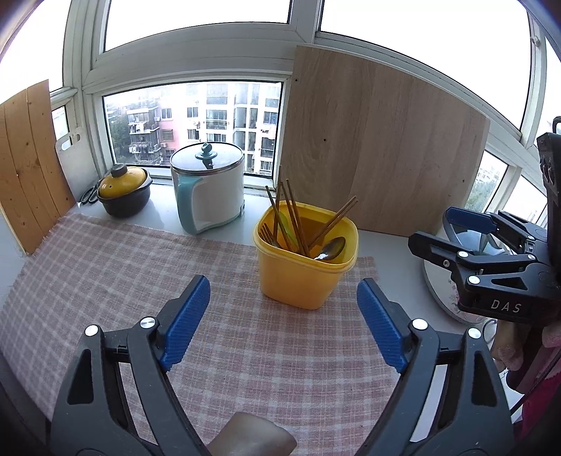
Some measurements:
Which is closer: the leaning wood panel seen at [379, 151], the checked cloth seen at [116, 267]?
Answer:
the checked cloth
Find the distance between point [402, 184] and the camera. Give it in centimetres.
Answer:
46.6 cm
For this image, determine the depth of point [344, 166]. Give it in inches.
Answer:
18.2 in
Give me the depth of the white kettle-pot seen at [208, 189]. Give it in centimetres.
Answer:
40.7 cm
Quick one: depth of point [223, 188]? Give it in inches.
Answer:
16.8 in
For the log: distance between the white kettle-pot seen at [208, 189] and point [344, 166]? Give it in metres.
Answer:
0.299 m
